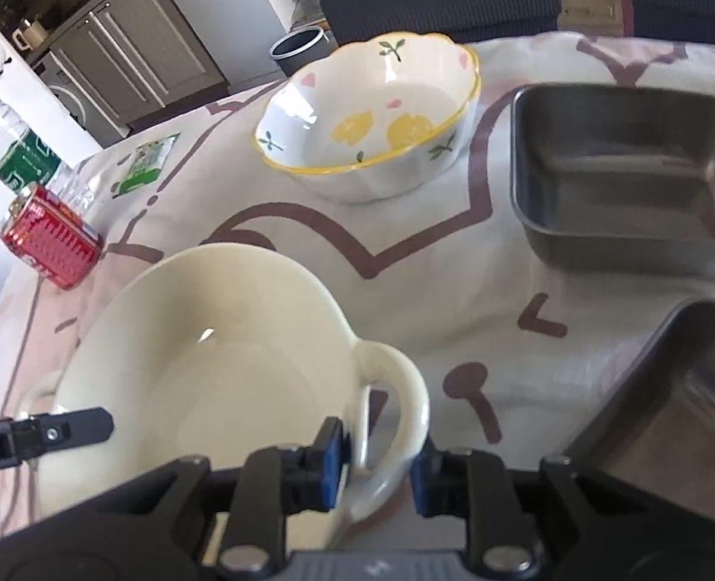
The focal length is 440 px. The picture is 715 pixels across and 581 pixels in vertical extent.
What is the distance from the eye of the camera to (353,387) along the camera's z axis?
0.443 feet

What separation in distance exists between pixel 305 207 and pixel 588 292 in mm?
178

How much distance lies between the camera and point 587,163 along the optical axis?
22.0 cm

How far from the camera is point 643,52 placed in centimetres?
25.4

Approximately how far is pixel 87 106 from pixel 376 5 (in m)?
2.408

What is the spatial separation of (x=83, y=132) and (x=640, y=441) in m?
1.275

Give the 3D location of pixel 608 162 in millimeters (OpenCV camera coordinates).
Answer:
(140, -76, 215)

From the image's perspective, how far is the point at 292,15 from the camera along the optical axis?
5.895 ft

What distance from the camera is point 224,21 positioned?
5.638ft

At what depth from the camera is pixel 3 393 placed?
1.075ft

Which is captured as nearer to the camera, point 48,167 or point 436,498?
point 436,498

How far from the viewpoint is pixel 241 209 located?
0.306 metres

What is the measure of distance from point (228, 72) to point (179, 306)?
2.193m

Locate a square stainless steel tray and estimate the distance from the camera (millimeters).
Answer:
(650, 173), 204 millimeters

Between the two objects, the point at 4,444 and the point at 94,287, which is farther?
the point at 94,287

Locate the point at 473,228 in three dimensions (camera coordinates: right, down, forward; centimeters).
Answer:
(6.0, -3.3, 22.6)

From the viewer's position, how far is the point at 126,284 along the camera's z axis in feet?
1.025

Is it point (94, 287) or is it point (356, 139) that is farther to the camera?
point (94, 287)
